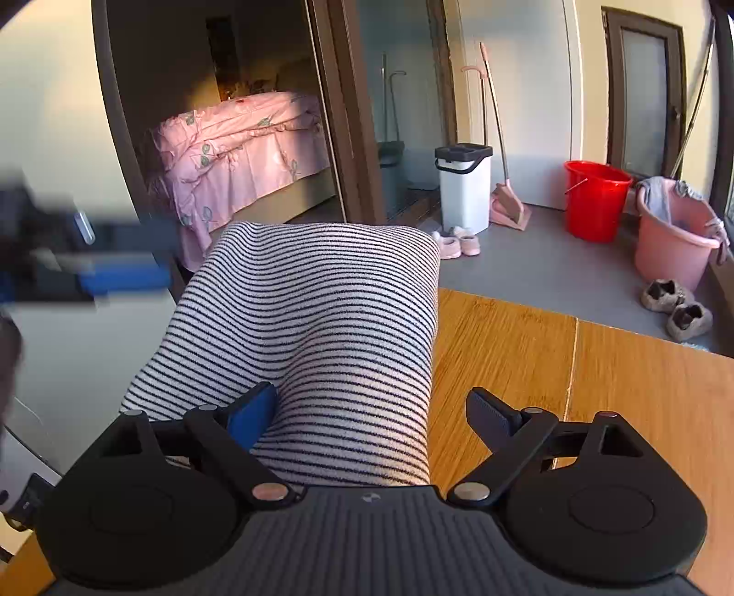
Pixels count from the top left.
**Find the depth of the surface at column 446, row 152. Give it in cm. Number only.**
128.8

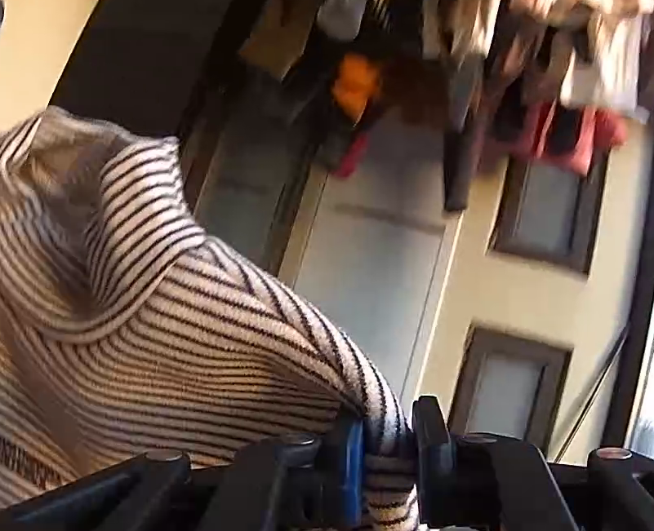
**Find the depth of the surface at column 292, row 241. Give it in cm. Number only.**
258.9

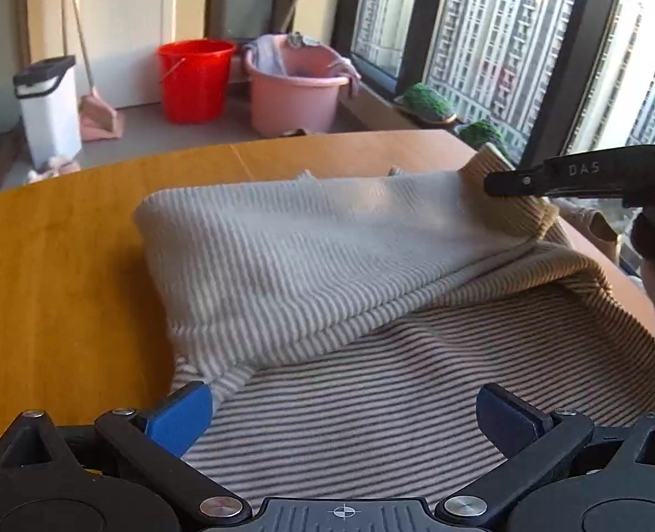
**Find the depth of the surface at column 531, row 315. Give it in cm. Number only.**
22.6

